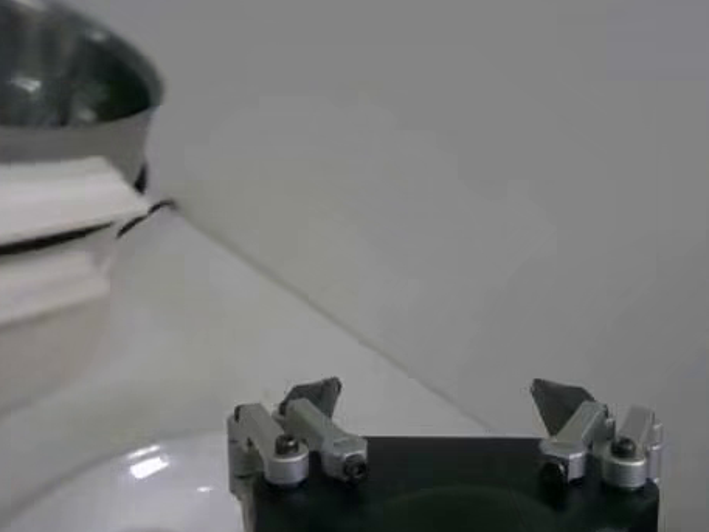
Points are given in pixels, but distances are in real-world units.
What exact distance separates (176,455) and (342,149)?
0.332 meters

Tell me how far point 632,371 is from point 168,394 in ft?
1.304

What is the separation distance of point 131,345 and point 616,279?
414mm

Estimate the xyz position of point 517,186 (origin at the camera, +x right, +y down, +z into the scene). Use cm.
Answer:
(15.0, -7.3, 45.4)

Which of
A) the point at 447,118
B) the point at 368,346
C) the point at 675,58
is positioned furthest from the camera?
the point at 368,346

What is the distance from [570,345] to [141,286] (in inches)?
15.80

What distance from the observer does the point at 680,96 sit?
0.361 m

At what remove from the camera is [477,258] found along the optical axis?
49.6 cm

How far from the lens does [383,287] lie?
1.877 feet

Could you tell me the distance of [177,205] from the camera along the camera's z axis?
1.949 feet

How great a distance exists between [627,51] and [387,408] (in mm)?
378

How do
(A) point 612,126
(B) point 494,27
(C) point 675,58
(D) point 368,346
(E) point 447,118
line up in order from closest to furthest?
(C) point 675,58, (A) point 612,126, (B) point 494,27, (E) point 447,118, (D) point 368,346

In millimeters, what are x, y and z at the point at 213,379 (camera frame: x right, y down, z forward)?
(-117, 95, 442)

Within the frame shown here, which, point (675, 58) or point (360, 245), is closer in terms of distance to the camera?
point (675, 58)

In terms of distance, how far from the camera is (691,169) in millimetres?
368

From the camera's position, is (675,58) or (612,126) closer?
(675,58)

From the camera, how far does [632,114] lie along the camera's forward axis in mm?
383

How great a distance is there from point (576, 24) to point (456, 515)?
0.401m

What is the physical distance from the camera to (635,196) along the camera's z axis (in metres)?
0.397

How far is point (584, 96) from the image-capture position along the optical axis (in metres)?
0.401

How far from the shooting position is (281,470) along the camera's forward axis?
140 mm

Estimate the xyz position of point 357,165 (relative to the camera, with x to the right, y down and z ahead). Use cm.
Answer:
(0.5, -10.7, 54.4)

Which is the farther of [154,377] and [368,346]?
[368,346]
